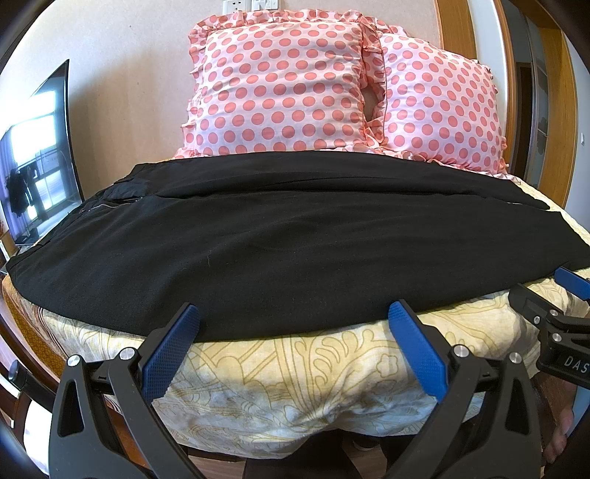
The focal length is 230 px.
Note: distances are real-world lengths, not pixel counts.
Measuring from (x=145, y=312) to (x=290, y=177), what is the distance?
210 millimetres

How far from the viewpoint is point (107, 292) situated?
11.3 cm

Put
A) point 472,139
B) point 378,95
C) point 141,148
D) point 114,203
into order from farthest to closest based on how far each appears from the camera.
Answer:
1. point 141,148
2. point 378,95
3. point 472,139
4. point 114,203

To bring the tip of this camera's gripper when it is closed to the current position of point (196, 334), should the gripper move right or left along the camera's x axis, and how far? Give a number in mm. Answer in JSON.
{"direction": "left", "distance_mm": 49}

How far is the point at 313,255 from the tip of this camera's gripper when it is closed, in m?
0.033

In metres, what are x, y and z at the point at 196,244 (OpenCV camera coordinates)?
(-0.073, 0.003, 0.158)

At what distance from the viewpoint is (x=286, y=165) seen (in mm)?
310

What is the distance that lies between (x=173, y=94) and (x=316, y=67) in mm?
435

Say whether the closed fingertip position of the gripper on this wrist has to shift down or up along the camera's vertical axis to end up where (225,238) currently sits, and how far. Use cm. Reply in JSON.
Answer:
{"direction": "up", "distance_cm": 3.6}

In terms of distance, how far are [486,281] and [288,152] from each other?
0.350m

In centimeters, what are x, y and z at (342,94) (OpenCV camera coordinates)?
(10.9, -33.5, 43.6)

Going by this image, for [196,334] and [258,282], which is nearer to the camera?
[196,334]

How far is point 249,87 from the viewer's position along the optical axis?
0.425 m

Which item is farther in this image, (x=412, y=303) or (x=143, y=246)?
(x=143, y=246)

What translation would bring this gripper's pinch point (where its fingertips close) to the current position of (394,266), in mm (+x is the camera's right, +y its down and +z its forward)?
(64, -18, 5)

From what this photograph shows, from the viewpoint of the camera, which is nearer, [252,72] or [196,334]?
[196,334]

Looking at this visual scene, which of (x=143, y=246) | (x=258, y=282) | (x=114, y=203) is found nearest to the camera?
(x=258, y=282)

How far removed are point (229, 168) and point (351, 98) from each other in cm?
35.1

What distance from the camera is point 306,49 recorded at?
398mm

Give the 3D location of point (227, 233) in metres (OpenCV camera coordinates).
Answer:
(-0.052, -0.006, 0.171)

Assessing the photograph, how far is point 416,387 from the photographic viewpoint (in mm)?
83

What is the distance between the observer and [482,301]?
105 mm

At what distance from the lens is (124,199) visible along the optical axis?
10.42 inches

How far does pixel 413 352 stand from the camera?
0.077 metres

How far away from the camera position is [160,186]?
284 mm

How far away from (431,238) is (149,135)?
0.799 meters

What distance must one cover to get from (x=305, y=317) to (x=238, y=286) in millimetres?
43
